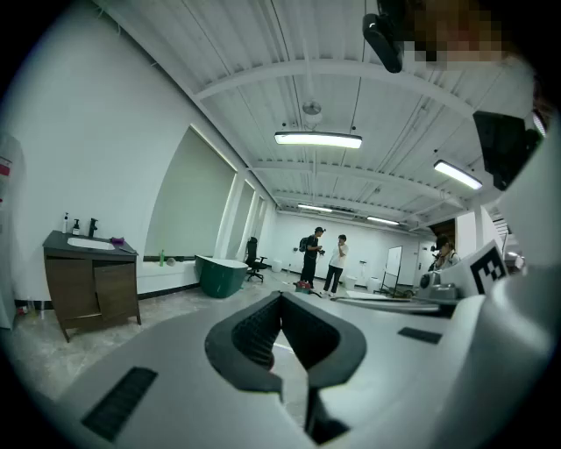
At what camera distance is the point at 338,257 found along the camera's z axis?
11.498 ft

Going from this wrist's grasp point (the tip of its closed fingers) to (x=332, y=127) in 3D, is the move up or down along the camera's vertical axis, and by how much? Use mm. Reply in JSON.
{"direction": "up", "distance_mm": 1545}

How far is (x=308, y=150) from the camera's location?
231.7cm

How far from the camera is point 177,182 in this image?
5.508 feet

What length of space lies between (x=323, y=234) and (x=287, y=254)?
1782 mm

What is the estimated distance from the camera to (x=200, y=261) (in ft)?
6.006

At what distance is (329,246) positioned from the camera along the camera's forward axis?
5259 millimetres

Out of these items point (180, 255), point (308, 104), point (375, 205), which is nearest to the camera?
point (308, 104)

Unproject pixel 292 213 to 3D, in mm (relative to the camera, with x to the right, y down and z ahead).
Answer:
(585, -559, 5641)

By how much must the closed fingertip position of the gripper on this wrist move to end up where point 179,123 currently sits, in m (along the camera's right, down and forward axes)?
(-1.361, -1.464, 1.159)

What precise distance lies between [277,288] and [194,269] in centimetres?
204.8

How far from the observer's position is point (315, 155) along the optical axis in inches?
82.38

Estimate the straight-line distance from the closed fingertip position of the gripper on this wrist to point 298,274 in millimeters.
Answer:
5713

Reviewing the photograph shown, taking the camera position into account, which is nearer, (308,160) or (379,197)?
(308,160)

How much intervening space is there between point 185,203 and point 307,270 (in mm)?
3147

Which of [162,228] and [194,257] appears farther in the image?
[194,257]

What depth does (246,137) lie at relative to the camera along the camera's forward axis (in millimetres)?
2229

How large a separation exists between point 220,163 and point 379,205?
481.5 cm

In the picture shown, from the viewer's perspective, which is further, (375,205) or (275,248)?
(275,248)

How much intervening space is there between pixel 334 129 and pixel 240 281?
10.413 feet

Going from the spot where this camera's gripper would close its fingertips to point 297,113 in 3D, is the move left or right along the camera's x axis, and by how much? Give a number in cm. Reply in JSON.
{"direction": "right", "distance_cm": 26.1}

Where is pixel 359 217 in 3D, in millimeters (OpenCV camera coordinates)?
(3342, -356, 4954)

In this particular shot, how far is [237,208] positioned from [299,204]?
2.374m

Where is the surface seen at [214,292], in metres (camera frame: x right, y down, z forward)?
(-1.054, 1.083, 1.916)

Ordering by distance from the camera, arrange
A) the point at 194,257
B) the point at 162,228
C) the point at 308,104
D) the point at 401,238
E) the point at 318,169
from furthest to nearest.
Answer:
the point at 401,238
the point at 318,169
the point at 194,257
the point at 162,228
the point at 308,104

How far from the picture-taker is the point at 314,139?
1605 mm

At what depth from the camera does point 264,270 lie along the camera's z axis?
16.465 ft
